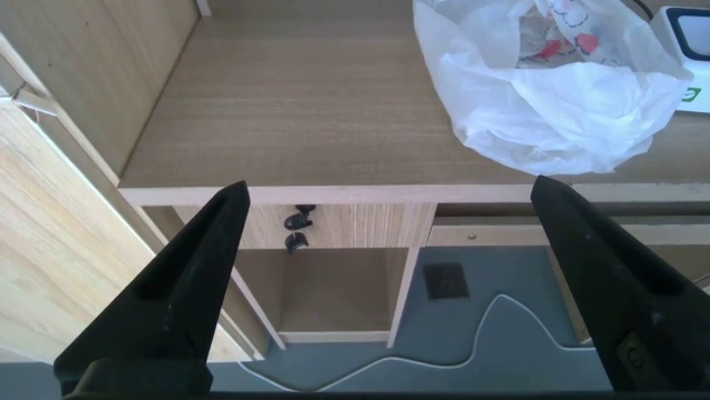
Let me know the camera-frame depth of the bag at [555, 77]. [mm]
277
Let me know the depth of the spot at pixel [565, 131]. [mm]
295
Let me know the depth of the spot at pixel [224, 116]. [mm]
399
